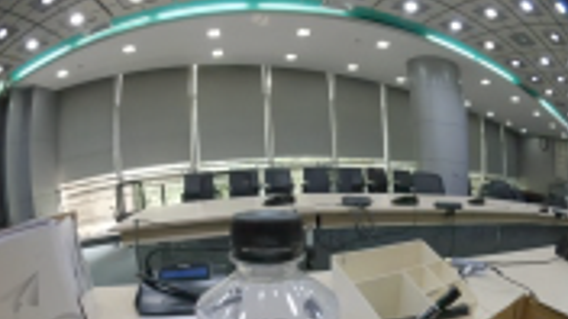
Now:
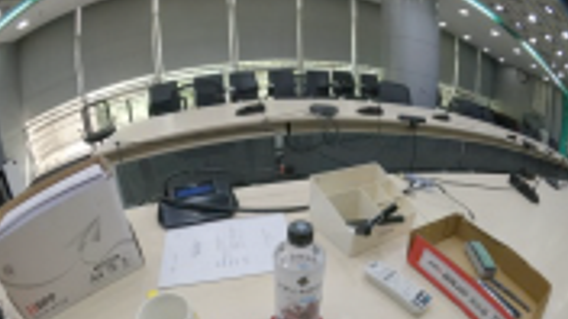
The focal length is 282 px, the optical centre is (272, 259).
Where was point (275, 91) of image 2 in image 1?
[309, 188]
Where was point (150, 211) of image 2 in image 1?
[130, 291]
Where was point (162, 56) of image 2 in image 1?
[200, 144]
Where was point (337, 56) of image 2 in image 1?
[370, 152]
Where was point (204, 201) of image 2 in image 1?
[194, 287]
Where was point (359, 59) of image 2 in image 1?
[392, 155]
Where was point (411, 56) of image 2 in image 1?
[441, 142]
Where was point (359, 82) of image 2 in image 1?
[392, 178]
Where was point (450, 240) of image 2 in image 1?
out of view
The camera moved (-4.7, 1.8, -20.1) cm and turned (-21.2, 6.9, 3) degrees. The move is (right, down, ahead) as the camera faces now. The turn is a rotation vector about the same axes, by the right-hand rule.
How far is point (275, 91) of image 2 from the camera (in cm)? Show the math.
In image 1: (309, 188)
Lens distortion: too large to triangulate
Estimated depth: about 436.0 cm
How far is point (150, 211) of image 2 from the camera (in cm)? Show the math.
In image 1: (130, 291)
Lens distortion: too large to triangulate
Estimated depth: about 76.0 cm
